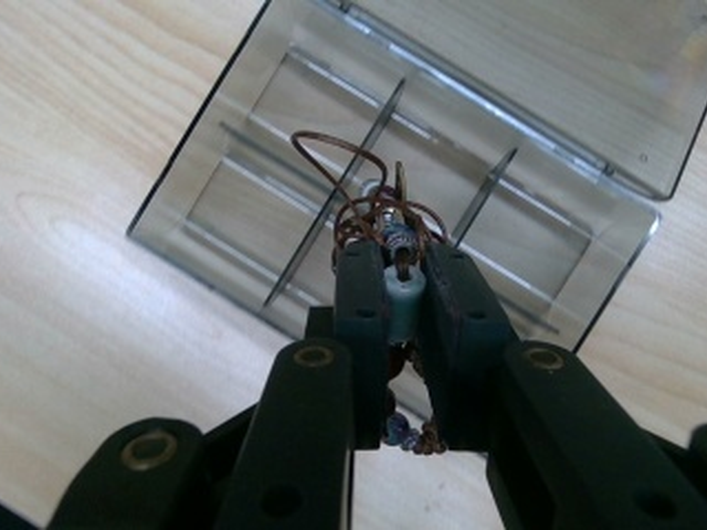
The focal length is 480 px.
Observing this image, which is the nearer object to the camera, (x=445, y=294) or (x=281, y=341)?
(x=445, y=294)

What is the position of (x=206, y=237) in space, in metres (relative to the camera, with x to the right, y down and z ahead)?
(-0.073, -0.014, 0.241)

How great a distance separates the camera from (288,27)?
0.233m

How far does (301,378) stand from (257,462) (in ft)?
0.054

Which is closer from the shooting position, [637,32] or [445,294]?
[445,294]

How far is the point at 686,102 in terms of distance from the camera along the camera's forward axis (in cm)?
23.3

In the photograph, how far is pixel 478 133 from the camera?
235mm

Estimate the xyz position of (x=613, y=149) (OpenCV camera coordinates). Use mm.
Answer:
(129, -58, 234)

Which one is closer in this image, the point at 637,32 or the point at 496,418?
the point at 496,418

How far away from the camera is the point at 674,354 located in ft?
0.775

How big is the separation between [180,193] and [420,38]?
0.141 m

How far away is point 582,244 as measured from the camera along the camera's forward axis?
9.26 inches

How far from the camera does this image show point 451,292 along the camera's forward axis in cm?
8.5

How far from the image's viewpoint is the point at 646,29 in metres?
0.232

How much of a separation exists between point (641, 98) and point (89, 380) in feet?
1.020

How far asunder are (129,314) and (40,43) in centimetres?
14.3

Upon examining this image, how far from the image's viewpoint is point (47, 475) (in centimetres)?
24.7

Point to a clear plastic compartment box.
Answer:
(259,210)
